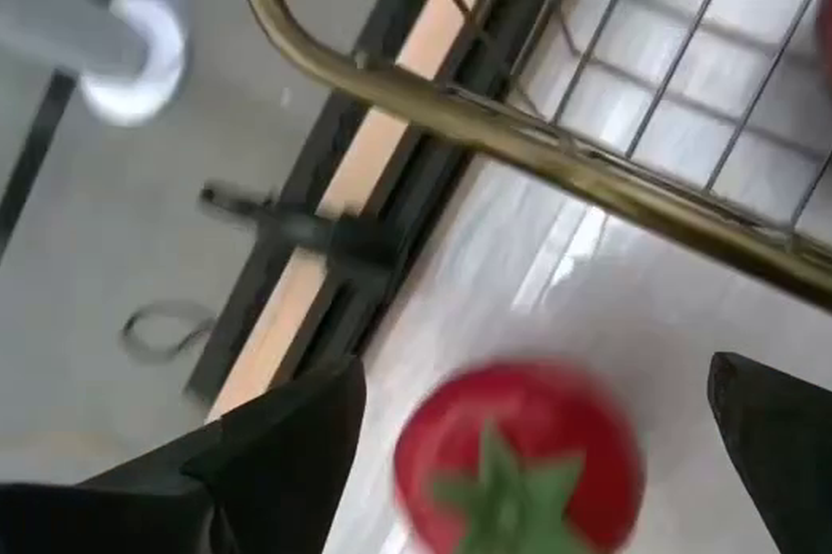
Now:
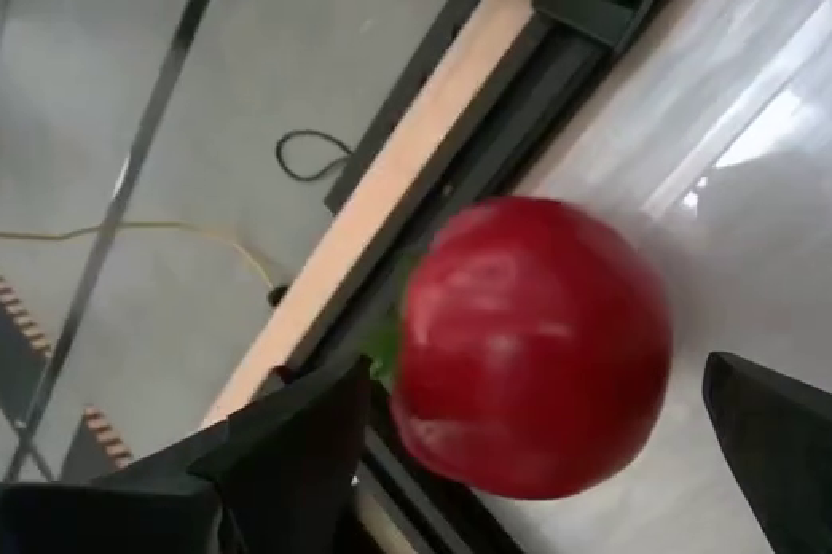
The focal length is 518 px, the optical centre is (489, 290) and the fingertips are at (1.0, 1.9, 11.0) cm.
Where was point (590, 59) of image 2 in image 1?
[371, 304]
